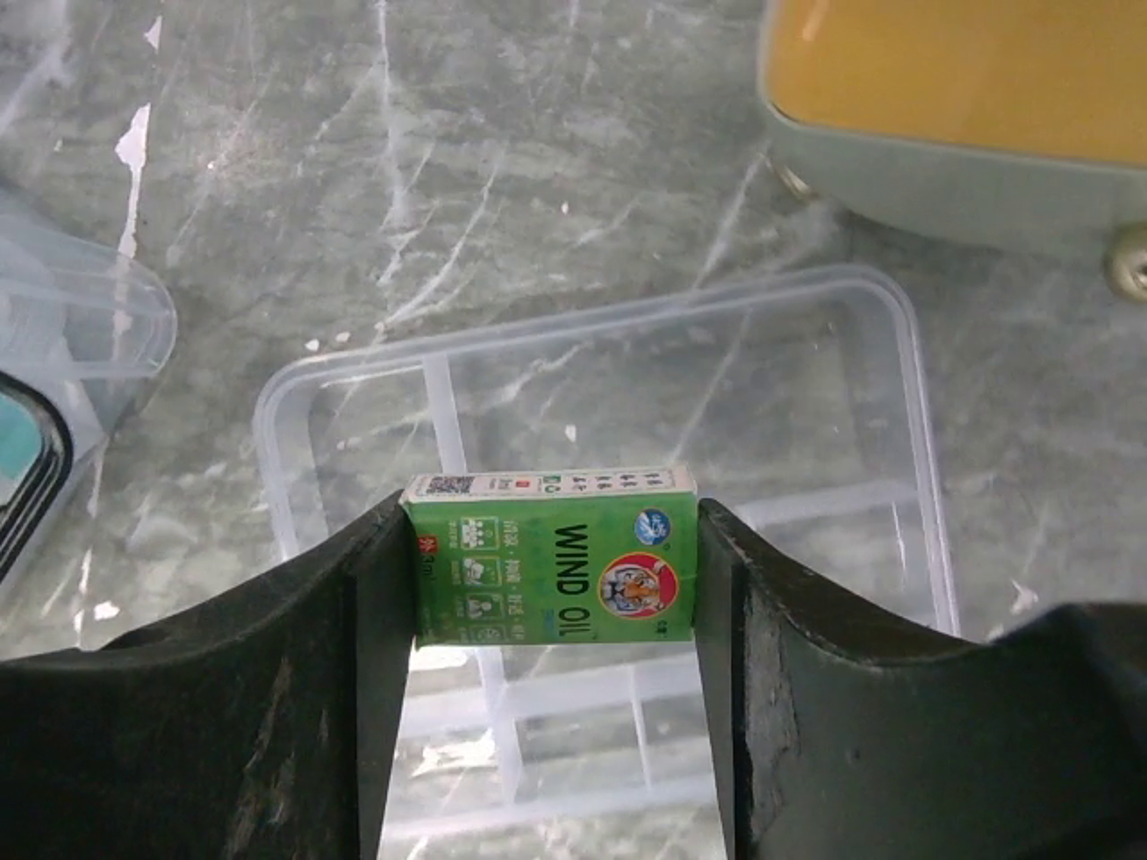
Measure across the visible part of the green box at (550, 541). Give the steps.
Physical size ≈ 3.3 cm
Edge pixels: (548, 473), (554, 643)
Size in pixels = √((554 − 548)² + (643 − 473)²) = 170 px
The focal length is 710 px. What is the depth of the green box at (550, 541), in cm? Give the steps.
Distance = focal length × physical size ÷ size in pixels = 710 × 3.3 ÷ 170 = 13.8 cm
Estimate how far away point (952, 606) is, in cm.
24.0
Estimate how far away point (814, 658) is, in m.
0.068
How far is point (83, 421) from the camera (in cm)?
24.2
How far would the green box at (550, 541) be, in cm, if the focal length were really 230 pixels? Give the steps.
Distance = focal length × physical size ÷ size in pixels = 230 × 3.3 ÷ 170 = 4.5 cm
